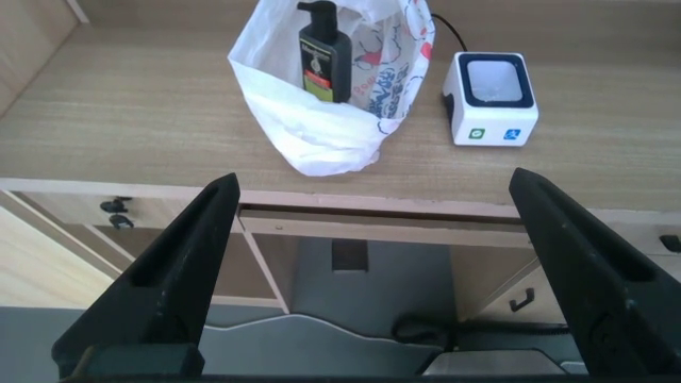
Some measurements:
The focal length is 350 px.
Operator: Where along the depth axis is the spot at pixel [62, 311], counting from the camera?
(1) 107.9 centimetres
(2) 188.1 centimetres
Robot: 1
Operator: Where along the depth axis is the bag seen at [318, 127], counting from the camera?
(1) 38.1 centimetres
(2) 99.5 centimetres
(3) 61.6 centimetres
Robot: 1
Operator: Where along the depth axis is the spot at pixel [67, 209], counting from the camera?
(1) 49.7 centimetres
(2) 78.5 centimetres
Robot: 1
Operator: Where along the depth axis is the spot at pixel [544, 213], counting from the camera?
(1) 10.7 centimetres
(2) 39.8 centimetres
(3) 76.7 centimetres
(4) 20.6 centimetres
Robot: 1
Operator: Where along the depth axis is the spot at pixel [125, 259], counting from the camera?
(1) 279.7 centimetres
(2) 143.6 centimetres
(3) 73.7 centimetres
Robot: 3
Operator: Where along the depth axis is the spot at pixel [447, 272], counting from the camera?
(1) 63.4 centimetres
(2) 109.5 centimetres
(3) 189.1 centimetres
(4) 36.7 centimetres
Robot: 2
